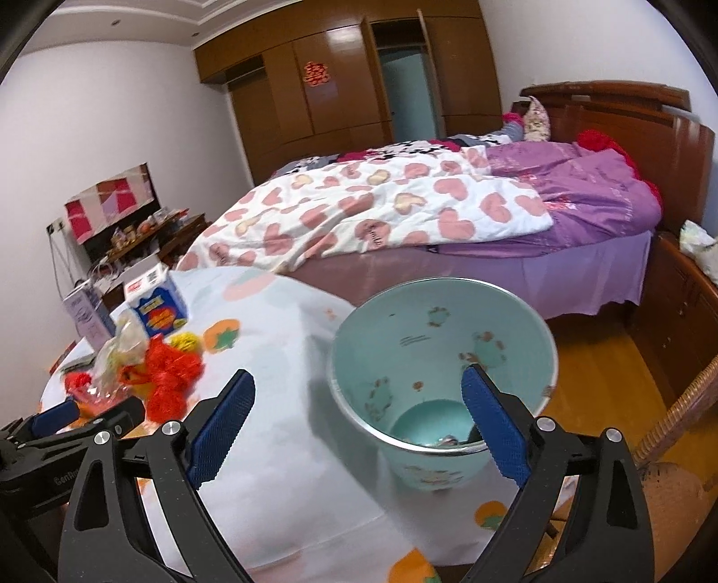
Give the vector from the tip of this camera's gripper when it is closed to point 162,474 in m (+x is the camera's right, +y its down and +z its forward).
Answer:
(-0.050, 0.010, -0.083)

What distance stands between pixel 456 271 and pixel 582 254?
43.6cm

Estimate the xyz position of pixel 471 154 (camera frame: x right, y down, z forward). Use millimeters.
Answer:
(523, -631, 1053)

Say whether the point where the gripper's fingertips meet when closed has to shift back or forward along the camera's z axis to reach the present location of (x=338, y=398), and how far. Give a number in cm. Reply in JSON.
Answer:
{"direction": "forward", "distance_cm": 9.0}

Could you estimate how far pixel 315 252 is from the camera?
2.657 feet

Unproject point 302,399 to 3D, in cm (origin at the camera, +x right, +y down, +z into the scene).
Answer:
(-4.2, 8.5, 20.9)

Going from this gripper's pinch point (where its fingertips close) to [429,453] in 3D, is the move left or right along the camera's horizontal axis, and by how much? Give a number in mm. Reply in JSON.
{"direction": "right", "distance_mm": 51}

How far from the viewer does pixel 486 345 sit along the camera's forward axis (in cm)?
33.2

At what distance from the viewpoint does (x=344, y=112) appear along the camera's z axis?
270.3 centimetres

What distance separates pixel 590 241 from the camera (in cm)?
60.9

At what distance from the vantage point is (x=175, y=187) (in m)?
2.361

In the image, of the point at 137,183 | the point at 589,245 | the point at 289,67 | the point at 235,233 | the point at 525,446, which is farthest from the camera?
the point at 289,67

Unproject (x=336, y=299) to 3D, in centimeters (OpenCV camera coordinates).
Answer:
(-3.0, 0.8, 43.6)

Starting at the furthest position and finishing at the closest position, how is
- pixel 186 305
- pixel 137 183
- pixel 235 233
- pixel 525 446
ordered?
pixel 137 183 > pixel 235 233 > pixel 186 305 > pixel 525 446

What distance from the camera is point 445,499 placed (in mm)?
284

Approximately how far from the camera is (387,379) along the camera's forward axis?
375mm

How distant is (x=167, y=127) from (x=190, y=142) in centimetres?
42.0

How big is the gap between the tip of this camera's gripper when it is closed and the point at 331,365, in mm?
129

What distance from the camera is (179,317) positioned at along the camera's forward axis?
352 mm

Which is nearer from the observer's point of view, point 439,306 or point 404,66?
point 439,306

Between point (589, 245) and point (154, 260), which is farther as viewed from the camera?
point (589, 245)

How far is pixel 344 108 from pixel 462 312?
3195mm

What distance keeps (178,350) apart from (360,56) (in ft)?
11.134

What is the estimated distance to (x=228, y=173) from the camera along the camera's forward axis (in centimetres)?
337.6

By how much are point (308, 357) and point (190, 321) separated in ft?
0.738

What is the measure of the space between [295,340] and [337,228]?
59.7 centimetres
